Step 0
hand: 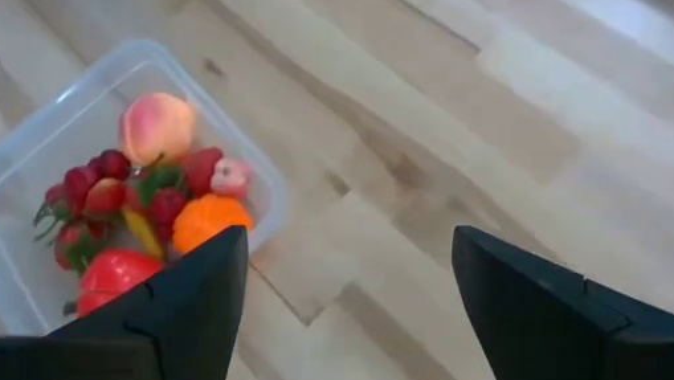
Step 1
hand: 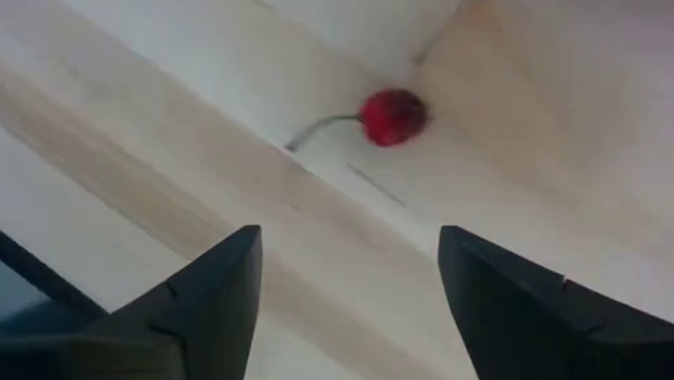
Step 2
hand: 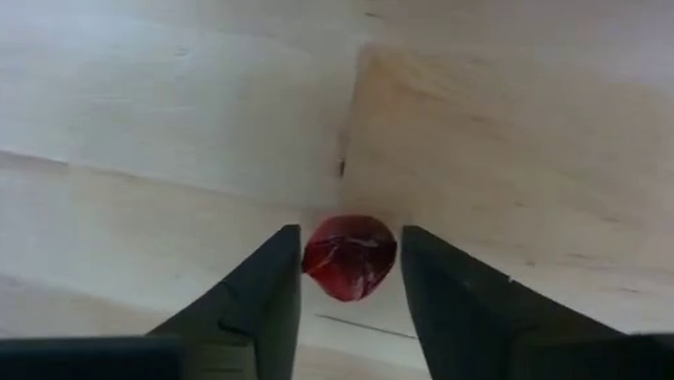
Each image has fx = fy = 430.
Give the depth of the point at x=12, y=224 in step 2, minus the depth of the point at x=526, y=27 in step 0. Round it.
-7 in

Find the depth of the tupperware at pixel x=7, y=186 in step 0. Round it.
Approx. 11 in

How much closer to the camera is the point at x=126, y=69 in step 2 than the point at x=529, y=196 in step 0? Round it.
7 in

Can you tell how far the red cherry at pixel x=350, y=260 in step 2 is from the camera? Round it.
Approx. 4 in

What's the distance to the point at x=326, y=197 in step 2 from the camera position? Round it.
Approx. 4 in

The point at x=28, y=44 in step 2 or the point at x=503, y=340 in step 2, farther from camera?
The point at x=28, y=44 in step 2

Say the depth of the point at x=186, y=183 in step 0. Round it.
Approx. 11 in

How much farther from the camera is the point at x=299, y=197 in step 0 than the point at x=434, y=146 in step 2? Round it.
8 in

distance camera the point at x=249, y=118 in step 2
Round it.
Approx. 4 in

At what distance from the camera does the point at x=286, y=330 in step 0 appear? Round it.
Approx. 11 in

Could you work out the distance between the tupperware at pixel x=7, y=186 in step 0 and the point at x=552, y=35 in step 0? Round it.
Approx. 16 in

